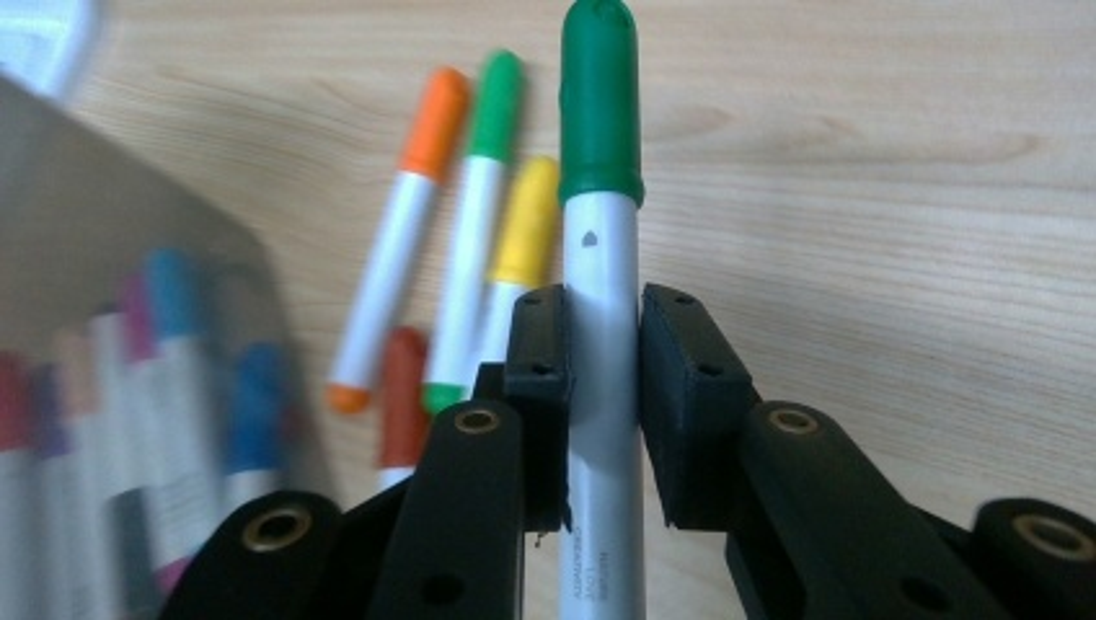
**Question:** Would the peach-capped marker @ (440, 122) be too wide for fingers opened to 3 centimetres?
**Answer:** no

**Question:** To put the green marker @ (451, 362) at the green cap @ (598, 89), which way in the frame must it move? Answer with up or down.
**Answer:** up

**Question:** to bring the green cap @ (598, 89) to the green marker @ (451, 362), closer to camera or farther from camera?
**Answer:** farther

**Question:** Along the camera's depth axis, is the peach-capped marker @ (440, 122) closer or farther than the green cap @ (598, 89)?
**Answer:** farther

